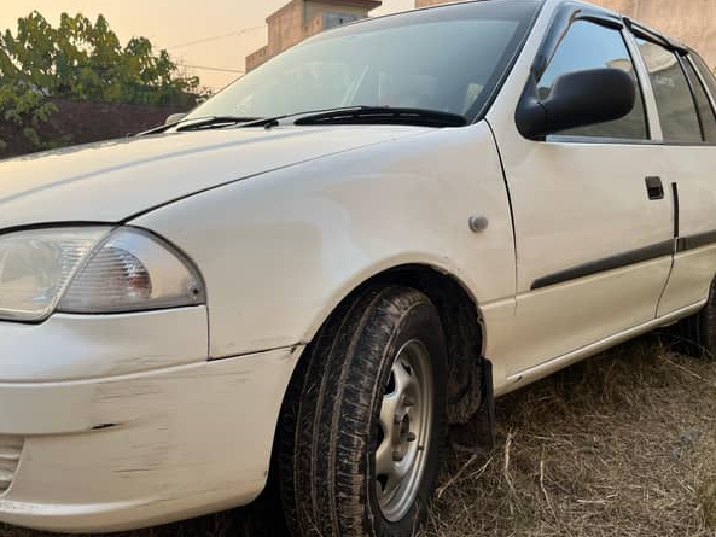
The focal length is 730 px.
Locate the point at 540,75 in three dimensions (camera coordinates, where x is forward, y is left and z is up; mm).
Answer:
(2247, -548, 580)

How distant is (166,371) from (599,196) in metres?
1.62

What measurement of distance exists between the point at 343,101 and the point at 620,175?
97 cm

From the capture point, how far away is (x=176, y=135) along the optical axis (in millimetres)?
2161

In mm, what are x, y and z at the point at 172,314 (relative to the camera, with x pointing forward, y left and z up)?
(1283, 328, -81)

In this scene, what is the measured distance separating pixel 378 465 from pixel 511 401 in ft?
4.28

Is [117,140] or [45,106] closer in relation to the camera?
[117,140]

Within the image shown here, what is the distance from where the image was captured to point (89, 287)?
1.27 metres

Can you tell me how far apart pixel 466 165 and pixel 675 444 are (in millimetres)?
1389

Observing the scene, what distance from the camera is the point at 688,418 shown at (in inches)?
111

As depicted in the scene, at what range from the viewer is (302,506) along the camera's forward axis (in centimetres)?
157

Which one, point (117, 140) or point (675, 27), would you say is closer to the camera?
point (117, 140)

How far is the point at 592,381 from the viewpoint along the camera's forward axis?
10.3ft

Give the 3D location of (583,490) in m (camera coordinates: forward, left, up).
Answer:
(2.16, -0.67, -0.66)

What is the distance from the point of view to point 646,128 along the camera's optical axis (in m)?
2.89

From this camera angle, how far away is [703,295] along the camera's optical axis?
11.1 feet

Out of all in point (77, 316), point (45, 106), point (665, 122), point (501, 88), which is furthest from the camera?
point (45, 106)

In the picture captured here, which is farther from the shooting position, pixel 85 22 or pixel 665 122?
pixel 85 22

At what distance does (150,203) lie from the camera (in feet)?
4.45

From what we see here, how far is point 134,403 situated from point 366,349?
0.53m

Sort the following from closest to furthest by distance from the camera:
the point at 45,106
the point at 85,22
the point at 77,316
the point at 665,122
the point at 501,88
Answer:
1. the point at 77,316
2. the point at 501,88
3. the point at 665,122
4. the point at 45,106
5. the point at 85,22

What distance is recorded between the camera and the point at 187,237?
1320 millimetres

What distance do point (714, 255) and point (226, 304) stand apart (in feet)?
9.04
